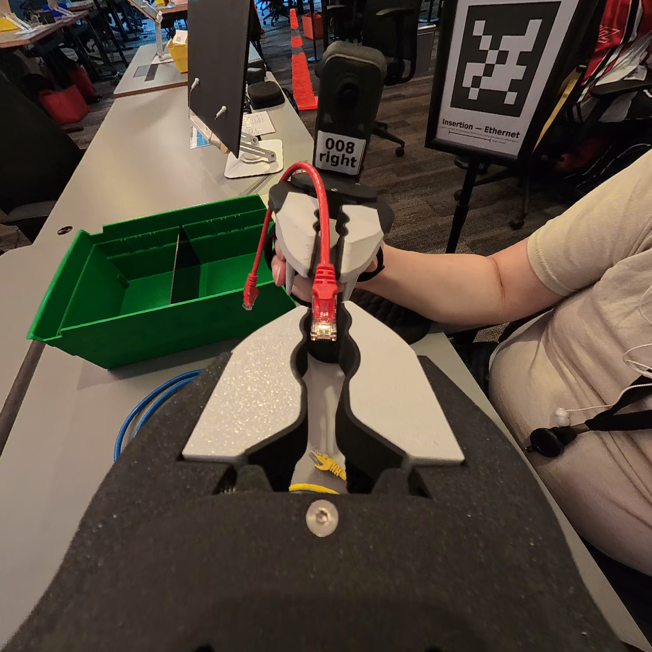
1. depth of point (630, 513)
273 millimetres
2. What's the depth of point (567, 199) in this frame?
1695 millimetres
3. How far does point (187, 405) lie from the point of view of this shot?
75 millimetres
4. For this image, determine the depth of point (15, 176).
952 millimetres
5. Which is the closer of the two, point (54, 600) or point (164, 329)?
Point (54, 600)
6. Next, the distance between point (15, 176) and point (630, 513).
1698 millimetres
